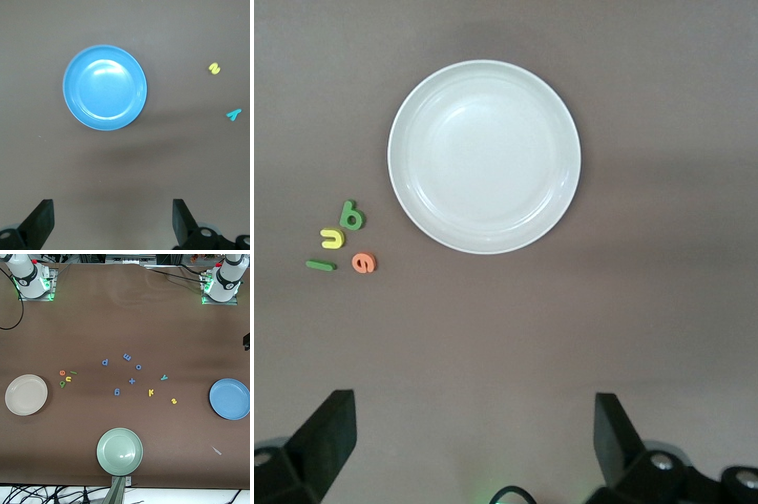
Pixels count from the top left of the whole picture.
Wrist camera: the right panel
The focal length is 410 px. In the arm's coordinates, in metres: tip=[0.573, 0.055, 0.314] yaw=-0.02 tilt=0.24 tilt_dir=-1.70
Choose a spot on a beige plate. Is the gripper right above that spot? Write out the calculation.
Beige plate: pixel (483, 156)
Where the gripper would land: (499, 211)
Gap right in the picture: about -0.016 m
Gap up in the picture: about 0.062 m
Picture right, in the arm's axes = (cos(yaw), sin(yaw)) = (cos(-0.02), sin(-0.02)) = (1.000, -0.020)
Picture up, in the arm's axes = (-sin(yaw), cos(yaw)) = (0.020, 1.000)
Move = gap right * picture right + gap up * picture up = -0.016 * (1.000, -0.020) + 0.062 * (0.020, 1.000) = (-0.015, 0.062) m
New position = tip + move = (0.573, 0.055) + (-0.015, 0.062) = (0.558, 0.117) m
Distance to move = sqrt((-0.015)^2 + 0.062^2) = 0.064 m
Lined up (within 0.02 m)? 0.064 >= 0.02, so no
